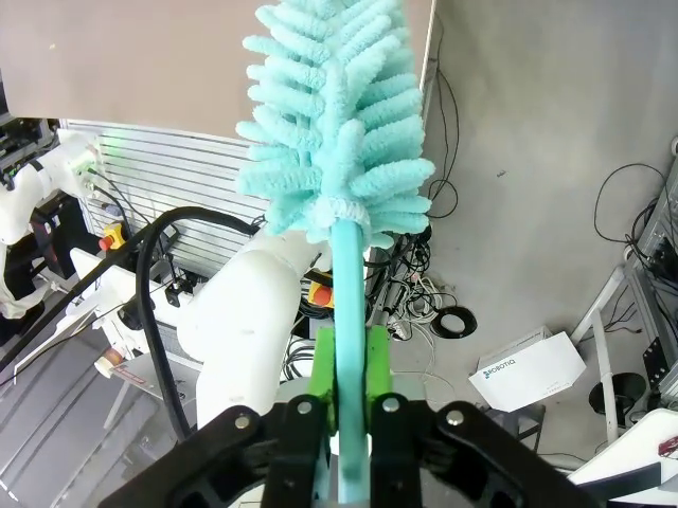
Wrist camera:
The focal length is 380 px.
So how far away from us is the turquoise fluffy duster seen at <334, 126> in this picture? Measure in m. 0.12
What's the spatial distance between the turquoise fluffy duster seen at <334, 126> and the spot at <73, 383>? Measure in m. 3.88
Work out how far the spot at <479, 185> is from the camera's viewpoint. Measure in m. 1.38
